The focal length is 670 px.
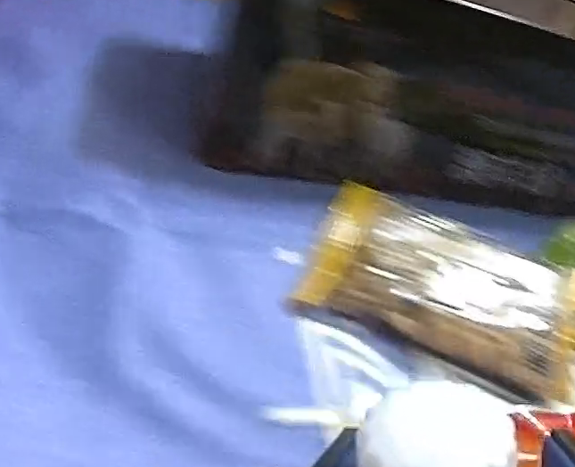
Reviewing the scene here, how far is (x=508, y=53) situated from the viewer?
0.787ft

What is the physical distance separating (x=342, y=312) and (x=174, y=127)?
0.113 metres

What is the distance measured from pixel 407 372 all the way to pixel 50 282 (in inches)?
4.25

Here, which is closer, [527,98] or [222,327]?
[222,327]

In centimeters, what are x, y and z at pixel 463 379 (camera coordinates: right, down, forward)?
(5.2, 4.4, 19.1)

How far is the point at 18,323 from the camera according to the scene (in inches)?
6.65

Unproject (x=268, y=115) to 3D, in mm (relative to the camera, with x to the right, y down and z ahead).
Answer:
(-8, -43, 245)

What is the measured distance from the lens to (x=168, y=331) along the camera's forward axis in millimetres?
180

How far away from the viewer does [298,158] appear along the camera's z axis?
0.257 meters

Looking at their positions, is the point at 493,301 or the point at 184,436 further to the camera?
the point at 493,301

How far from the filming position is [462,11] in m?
0.228

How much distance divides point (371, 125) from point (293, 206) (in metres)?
0.044

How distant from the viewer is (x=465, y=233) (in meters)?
0.223

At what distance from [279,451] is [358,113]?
0.448 ft

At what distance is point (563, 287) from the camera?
214 millimetres

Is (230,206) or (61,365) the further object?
(230,206)

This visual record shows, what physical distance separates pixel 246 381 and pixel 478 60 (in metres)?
0.149

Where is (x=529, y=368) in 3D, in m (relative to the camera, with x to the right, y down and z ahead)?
(0.072, 0.041, 0.187)

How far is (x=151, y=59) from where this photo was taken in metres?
0.314

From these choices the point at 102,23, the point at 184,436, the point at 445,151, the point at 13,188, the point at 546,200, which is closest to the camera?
the point at 184,436

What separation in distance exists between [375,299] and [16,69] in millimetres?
193

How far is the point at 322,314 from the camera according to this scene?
20.0cm

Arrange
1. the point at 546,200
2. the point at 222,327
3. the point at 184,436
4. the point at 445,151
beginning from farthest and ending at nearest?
the point at 546,200, the point at 445,151, the point at 222,327, the point at 184,436
